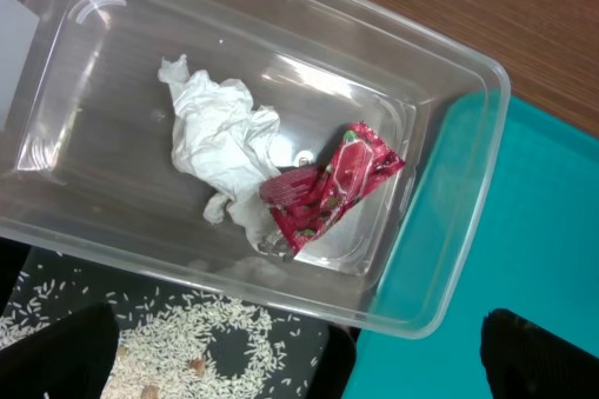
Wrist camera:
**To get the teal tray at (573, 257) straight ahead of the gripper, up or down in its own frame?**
down

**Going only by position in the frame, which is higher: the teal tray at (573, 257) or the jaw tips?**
The teal tray at (573, 257)

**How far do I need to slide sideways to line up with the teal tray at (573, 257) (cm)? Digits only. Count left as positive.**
-27.7

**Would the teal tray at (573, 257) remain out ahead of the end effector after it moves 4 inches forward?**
Yes

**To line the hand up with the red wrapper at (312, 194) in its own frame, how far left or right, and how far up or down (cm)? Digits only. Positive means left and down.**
[-0.8, +5.9]

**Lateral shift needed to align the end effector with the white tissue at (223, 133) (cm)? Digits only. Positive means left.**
+5.4

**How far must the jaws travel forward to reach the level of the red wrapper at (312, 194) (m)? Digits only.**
0.185

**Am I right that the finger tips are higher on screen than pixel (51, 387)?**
Yes

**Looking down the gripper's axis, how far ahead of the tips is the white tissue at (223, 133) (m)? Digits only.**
0.181

